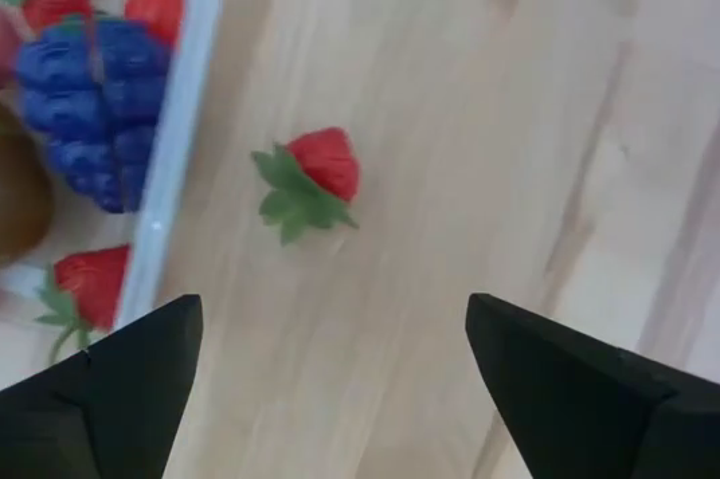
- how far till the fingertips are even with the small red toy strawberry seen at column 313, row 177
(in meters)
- Approx. 0.048 m.
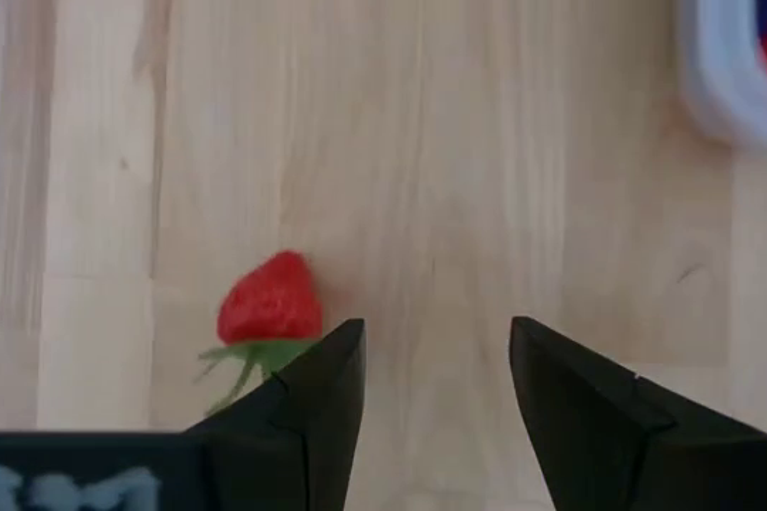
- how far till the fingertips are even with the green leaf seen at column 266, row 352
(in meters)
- Approx. 0.019 m.
